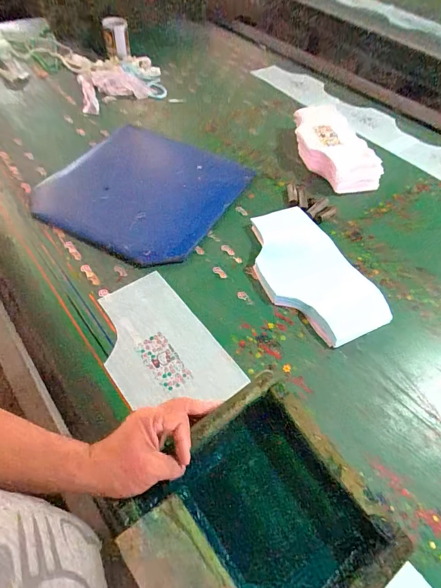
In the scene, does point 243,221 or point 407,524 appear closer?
point 407,524

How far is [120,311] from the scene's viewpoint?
615mm

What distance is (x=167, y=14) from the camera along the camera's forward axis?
3.519 ft

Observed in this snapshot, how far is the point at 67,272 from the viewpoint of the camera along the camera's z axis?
66.8 centimetres

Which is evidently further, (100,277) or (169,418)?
(100,277)

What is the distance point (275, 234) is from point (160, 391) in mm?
378

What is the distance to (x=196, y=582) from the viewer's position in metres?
0.365

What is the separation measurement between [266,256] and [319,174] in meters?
0.306

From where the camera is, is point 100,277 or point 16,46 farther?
point 16,46

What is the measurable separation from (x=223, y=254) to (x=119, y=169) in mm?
304

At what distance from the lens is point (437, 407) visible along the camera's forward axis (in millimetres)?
531

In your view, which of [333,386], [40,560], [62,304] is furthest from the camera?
[62,304]

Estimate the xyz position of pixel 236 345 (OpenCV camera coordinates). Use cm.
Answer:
(2.7, 8.6, 58.6)

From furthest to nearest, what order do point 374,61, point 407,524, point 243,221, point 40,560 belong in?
point 374,61 > point 243,221 > point 407,524 > point 40,560

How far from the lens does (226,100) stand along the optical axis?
0.944 m

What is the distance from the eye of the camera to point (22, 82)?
104.5 cm

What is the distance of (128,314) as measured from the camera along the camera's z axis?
61.3cm

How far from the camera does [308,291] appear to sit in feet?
2.068

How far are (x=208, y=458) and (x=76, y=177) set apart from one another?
66.1cm

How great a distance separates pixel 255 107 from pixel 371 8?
0.797 meters

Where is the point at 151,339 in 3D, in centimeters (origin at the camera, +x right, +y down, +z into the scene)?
(-11.6, 7.7, 58.8)

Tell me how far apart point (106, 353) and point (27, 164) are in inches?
22.83

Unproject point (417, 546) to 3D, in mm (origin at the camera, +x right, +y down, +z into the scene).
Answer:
(244, 313, 434)
